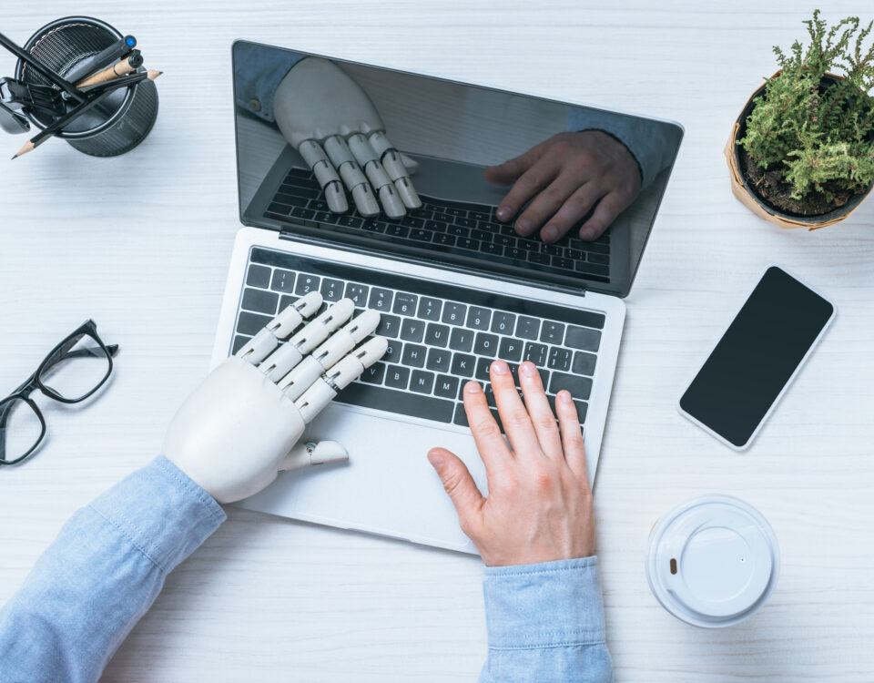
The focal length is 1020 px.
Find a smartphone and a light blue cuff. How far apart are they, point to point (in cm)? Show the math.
Smartphone: pixel (756, 359), depth ≈ 77.8 cm
Light blue cuff: pixel (161, 513), depth ≈ 71.6 cm
Offset in the image plane ≈ 45.0 cm
Depth offset = 77.8 - 71.6 = 6.2 cm
Straight-line distance = √(offset in the image plane² + depth offset²) = √(45.0² + 6.2²) = 45.4 cm
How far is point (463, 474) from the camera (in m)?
0.747
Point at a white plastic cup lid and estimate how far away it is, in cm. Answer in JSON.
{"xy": [713, 561], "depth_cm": 71.7}
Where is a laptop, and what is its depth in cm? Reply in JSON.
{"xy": [427, 281], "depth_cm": 77.5}
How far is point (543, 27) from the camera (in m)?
0.818
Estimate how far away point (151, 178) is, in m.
0.806
